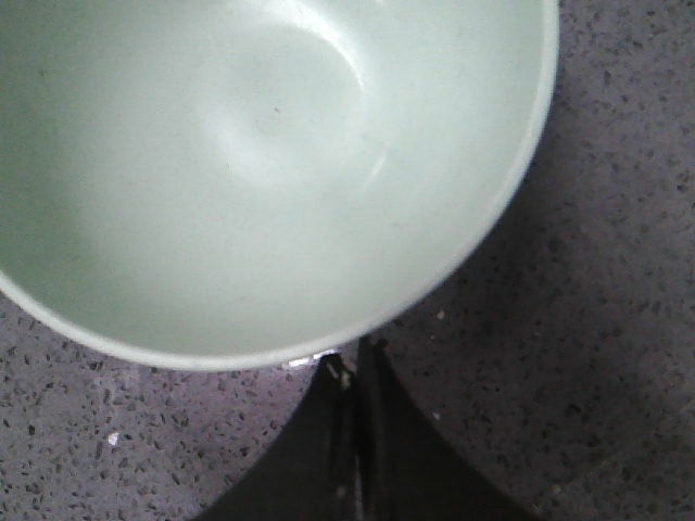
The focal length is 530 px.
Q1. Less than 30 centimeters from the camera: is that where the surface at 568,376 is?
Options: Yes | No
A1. Yes

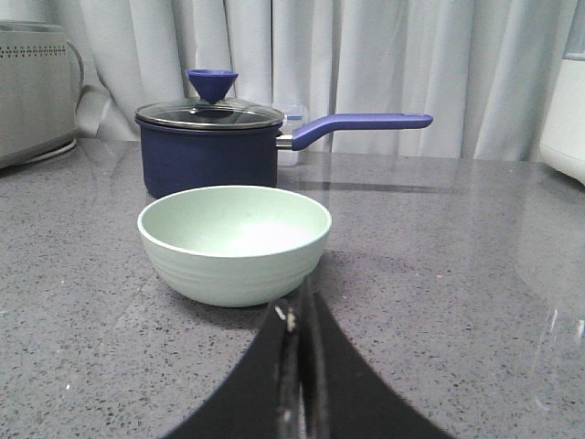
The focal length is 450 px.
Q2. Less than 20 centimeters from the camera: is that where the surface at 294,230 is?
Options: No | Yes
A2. No

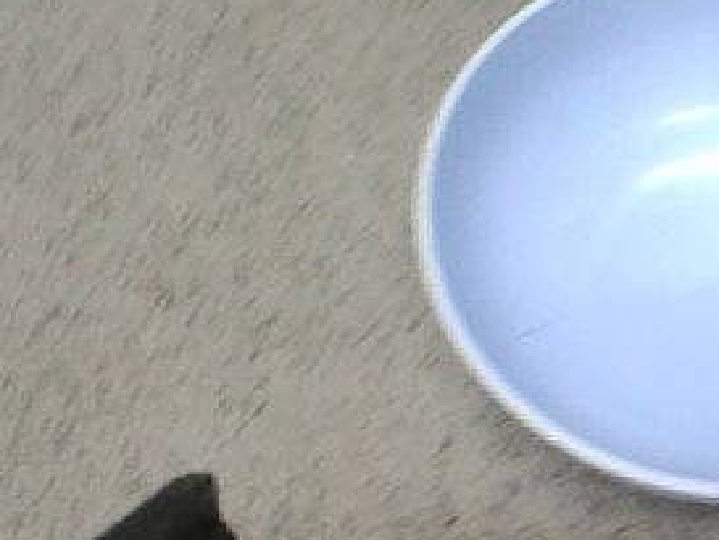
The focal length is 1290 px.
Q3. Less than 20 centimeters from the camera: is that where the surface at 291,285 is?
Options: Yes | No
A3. No

